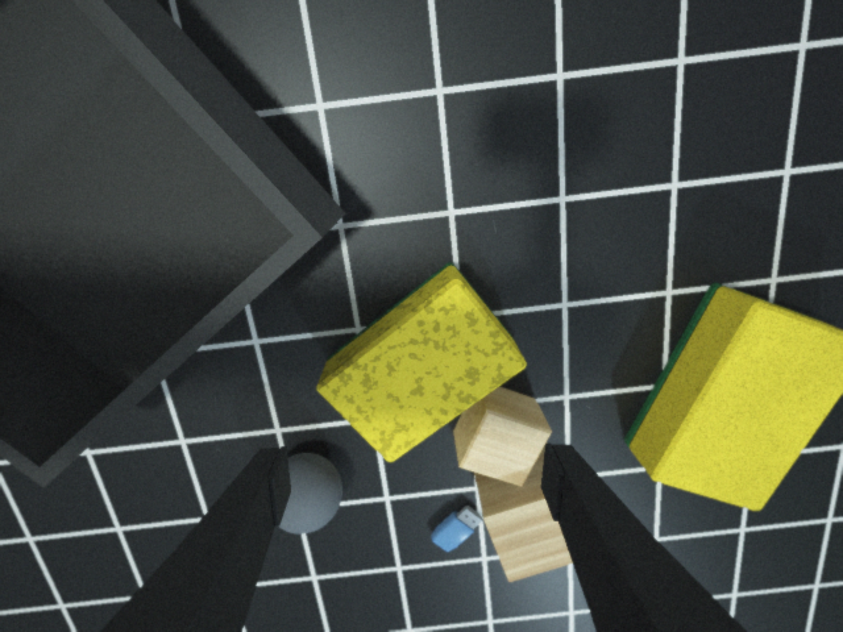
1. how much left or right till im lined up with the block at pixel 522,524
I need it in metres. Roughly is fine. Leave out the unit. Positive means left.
-0.06
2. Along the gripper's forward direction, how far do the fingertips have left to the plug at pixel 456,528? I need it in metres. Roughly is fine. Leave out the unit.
0.12
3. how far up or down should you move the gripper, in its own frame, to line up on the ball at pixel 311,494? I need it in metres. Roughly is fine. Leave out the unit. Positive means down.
0.08
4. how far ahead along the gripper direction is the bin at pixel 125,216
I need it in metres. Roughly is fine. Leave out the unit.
0.12
